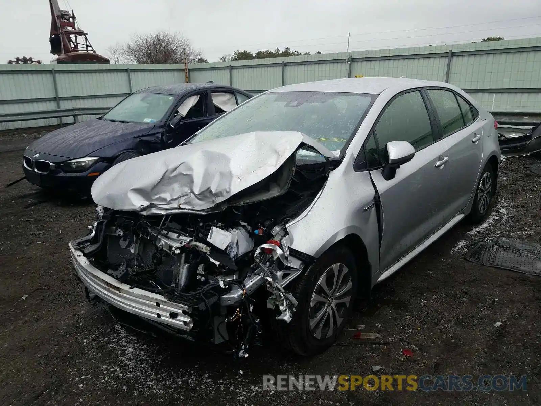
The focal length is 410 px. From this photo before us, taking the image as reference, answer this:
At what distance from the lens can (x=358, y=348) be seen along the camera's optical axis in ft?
9.31

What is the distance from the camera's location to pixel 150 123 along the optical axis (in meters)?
6.45

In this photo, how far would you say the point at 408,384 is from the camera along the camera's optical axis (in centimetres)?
251

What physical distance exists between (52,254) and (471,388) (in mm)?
4112

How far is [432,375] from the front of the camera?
8.44 ft

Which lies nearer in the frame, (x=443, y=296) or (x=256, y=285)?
(x=256, y=285)

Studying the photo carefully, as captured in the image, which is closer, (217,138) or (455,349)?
(455,349)

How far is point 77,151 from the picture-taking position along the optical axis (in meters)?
5.66

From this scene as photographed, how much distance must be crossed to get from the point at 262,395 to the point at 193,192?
128 centimetres

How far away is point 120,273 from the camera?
263cm

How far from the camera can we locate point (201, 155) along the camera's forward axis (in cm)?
277

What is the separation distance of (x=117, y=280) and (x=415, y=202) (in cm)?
232

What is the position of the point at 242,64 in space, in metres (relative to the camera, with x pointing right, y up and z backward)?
(-1.17, 5.87, -17.33)

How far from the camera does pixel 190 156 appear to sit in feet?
9.16

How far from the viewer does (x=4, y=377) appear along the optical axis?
262 centimetres

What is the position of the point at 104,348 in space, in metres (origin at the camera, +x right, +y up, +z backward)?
(-1.17, -1.02, -2.89)

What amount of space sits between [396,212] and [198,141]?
1.88 m

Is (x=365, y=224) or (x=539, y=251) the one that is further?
(x=539, y=251)

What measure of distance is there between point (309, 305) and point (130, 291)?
1072 mm

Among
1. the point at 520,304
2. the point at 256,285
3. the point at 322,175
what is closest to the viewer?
the point at 256,285

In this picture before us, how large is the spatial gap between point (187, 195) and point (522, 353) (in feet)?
8.00

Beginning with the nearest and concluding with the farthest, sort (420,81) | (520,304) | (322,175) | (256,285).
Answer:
(256,285)
(322,175)
(520,304)
(420,81)

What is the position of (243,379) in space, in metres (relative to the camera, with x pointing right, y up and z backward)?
(-0.17, -1.11, -2.57)
